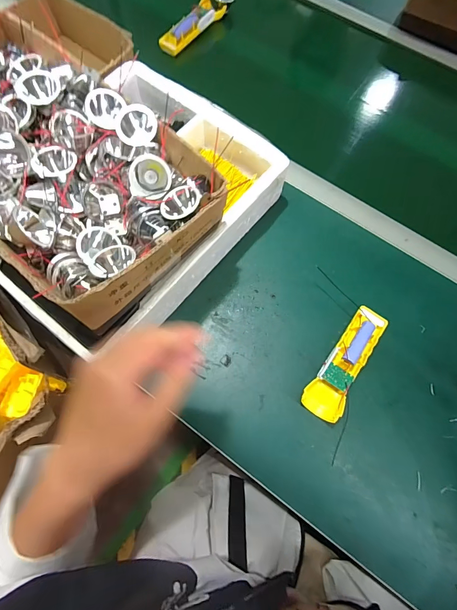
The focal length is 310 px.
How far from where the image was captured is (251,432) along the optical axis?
40.7cm

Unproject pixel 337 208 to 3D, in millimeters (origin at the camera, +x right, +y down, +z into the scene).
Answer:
(183, -162, 527)

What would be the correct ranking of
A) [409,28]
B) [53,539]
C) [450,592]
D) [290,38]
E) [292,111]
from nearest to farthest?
1. [53,539]
2. [450,592]
3. [409,28]
4. [290,38]
5. [292,111]

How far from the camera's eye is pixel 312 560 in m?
0.410

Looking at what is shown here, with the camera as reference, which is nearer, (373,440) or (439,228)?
(373,440)

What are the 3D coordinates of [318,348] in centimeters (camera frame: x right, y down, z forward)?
(12.6, 6.1, 44.1)

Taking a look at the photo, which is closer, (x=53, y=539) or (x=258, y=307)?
(x=53, y=539)

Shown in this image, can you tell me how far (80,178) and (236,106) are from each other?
1.107 metres

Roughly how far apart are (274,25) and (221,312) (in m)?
1.103

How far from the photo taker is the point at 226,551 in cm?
39.2

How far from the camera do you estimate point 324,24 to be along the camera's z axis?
3.153ft

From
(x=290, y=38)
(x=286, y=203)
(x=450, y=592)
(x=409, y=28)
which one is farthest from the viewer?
(x=290, y=38)

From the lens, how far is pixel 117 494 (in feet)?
3.032

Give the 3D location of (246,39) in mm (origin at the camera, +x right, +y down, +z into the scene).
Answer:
(61, -921, 1092)

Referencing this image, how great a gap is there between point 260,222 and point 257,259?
0.215ft

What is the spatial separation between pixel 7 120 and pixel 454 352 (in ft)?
2.016

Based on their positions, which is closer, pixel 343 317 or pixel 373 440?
pixel 373 440

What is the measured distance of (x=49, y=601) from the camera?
23.0 centimetres

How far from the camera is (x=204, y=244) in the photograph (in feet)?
1.318

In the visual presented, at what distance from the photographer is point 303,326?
45.5 cm

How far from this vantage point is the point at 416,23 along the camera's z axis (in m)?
0.644

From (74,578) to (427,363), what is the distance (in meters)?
0.460

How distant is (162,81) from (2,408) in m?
0.539
